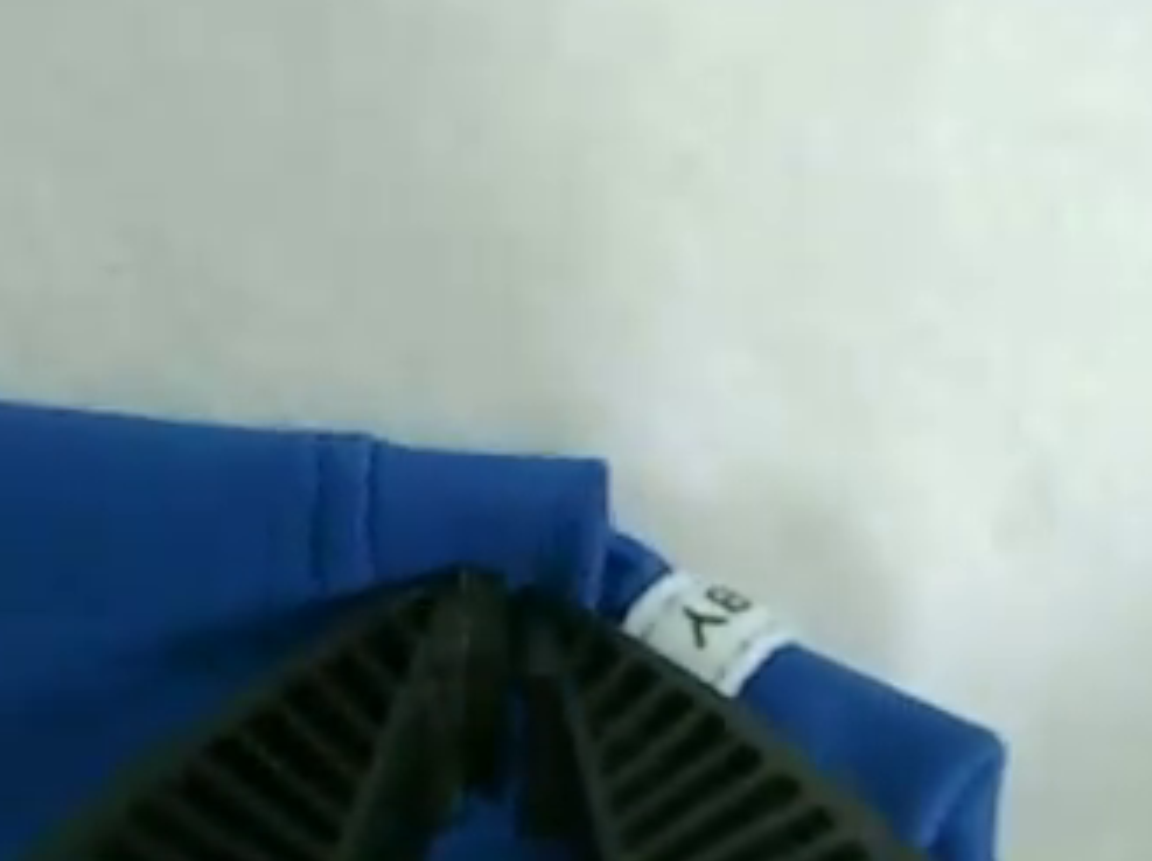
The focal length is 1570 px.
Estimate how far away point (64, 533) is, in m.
0.12
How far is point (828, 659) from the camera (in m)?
0.12
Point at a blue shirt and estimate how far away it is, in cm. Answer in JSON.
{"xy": [36, 575], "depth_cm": 12.0}
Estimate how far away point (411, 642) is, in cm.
11.6
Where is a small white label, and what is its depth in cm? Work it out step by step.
Location: (698, 614)
Endpoints: (649, 591), (761, 661)
Span in the image = √((761 - 649)² + (661 - 591)²) = 132 px
Physical span ≈ 1.0 cm
Depth = focal length · physical span / span in the image = 1570 · 1.0 / 132 = 11.9 cm
